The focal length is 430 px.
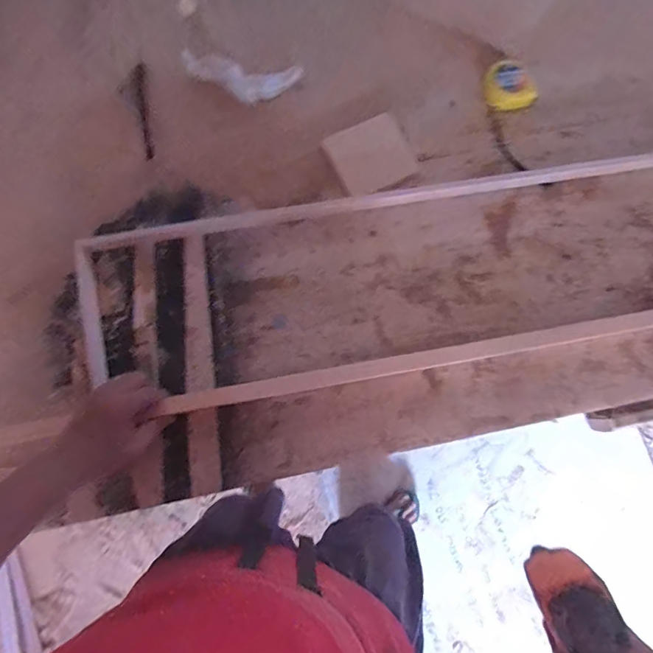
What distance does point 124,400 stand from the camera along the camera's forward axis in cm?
49.7

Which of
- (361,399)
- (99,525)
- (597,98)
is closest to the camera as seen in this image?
(361,399)

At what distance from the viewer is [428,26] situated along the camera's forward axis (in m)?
0.666

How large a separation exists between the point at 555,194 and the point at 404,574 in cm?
60.3

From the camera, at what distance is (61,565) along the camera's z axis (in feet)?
4.017

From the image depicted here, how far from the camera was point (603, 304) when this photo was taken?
1.899ft

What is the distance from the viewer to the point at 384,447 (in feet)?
1.802

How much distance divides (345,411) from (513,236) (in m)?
0.339

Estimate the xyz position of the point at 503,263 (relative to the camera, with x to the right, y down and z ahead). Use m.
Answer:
(0.245, -0.088, 0.597)

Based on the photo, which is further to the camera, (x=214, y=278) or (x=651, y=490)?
(x=651, y=490)

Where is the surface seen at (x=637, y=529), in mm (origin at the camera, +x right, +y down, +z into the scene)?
(883, 576, 1219)

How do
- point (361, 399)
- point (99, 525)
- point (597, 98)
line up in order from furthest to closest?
point (99, 525) → point (597, 98) → point (361, 399)

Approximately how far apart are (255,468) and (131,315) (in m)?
0.265

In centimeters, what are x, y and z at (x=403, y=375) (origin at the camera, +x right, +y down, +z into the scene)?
(10.1, 6.4, 56.1)

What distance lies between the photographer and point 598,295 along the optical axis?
22.95 inches

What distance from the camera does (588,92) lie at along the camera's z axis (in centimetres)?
62.4

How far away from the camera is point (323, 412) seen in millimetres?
559

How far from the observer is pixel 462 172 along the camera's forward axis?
0.621 metres

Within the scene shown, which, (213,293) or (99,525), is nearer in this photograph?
(213,293)

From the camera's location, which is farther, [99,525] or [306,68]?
[99,525]

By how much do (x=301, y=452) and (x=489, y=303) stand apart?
321 millimetres

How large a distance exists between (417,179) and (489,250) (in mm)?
146

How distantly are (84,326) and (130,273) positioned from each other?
0.094 metres
